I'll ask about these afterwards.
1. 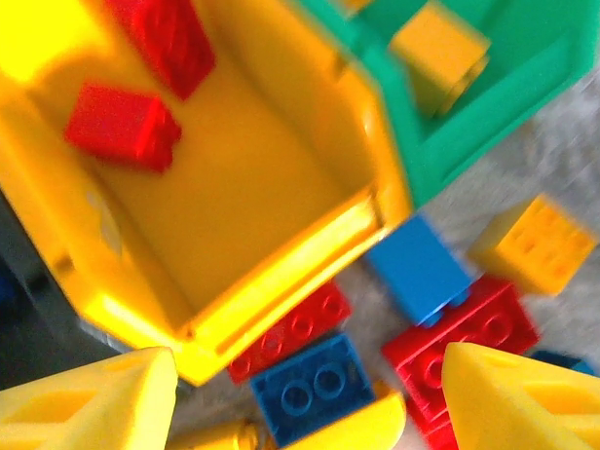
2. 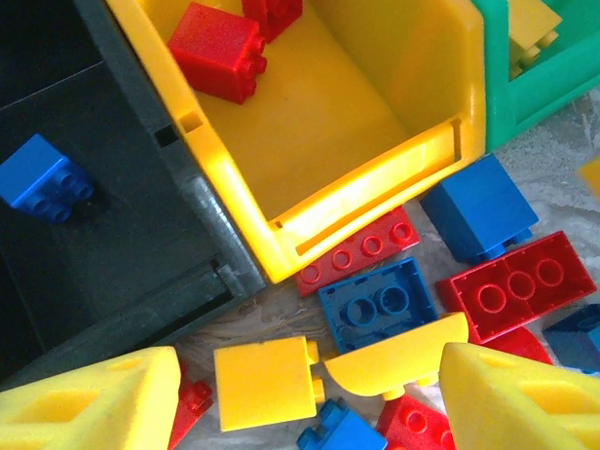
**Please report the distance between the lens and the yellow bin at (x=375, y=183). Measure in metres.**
0.168 m

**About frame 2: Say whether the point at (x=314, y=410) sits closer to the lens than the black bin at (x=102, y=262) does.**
yes

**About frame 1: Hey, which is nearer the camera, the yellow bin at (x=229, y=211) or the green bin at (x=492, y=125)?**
the green bin

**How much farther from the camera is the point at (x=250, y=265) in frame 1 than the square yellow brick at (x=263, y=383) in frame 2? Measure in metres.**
0.041 m

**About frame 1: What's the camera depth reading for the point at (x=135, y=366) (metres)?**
0.078 m

